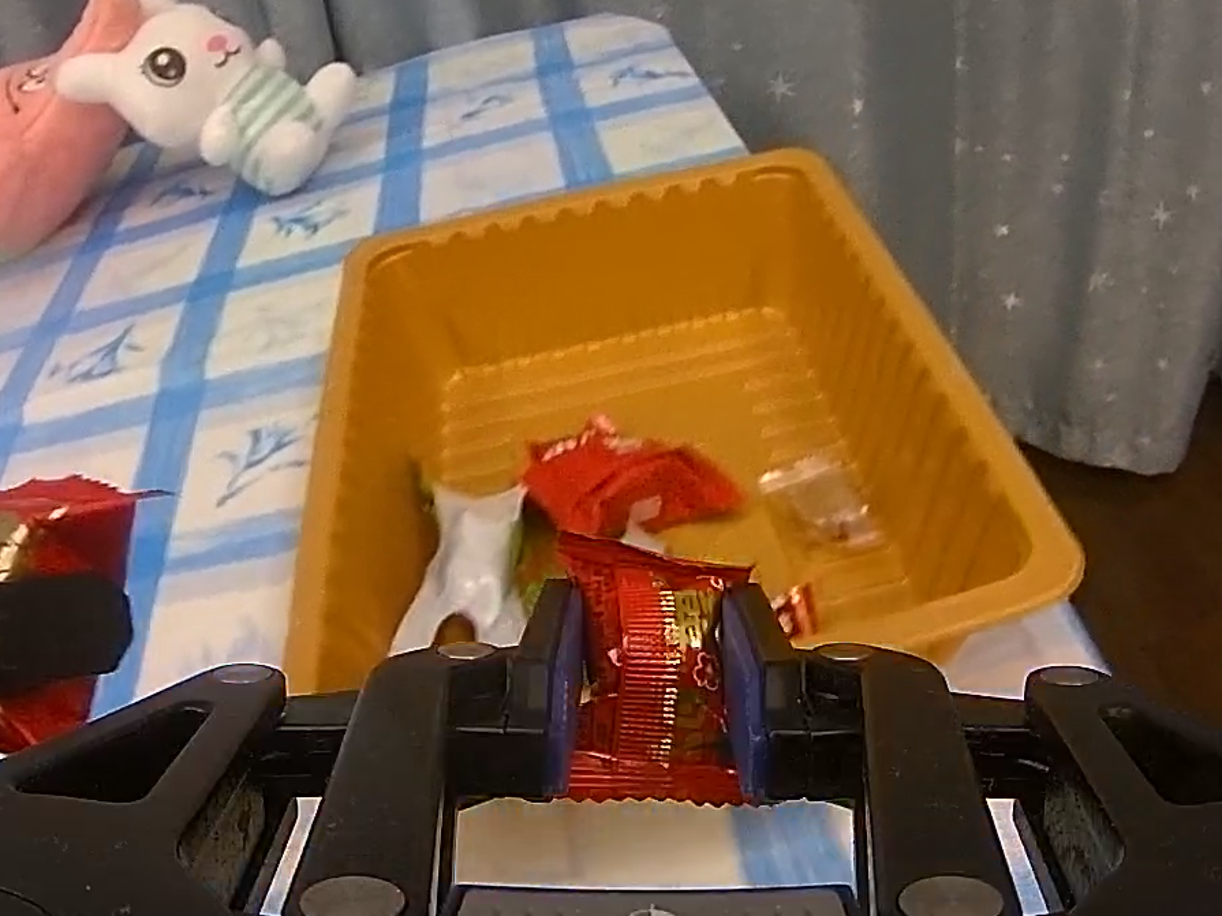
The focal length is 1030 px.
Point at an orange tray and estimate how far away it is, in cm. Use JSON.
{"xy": [732, 309], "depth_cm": 46.6}
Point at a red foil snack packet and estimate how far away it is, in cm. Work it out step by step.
Position in the image: (595, 481)
Edge pixels: (524, 475), (727, 475)
Size in the image = 727 - 524 = 203 px
Real size ~ 7.3 cm
Depth = focal length * real size / size in the image = 1030 * 7.3 / 203 = 37.0 cm
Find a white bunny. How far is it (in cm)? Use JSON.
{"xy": [193, 86], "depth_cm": 59.1}
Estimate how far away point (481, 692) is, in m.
0.095
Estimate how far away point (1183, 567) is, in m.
1.192
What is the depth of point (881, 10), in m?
0.930
